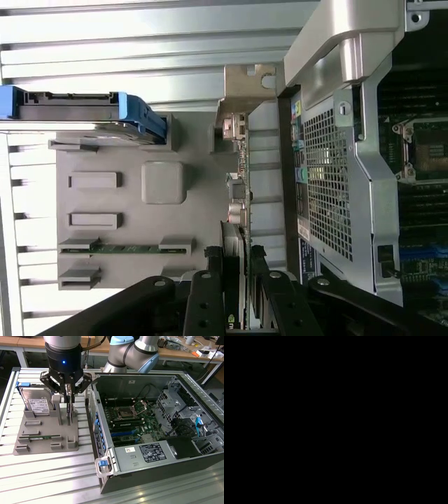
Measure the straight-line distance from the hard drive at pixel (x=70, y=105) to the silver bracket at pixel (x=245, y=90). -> 11.8 centimetres.
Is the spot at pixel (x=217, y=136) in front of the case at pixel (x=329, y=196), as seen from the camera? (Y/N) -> N.
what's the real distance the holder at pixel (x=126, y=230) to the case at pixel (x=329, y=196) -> 22.8 centimetres.
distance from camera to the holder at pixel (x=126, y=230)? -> 32.1 centimetres.
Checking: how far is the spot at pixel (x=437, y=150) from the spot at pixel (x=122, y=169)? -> 36.3 centimetres.
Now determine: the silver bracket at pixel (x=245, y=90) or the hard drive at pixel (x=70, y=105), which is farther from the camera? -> The hard drive.
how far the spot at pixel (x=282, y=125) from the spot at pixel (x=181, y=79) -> 13.2 centimetres.
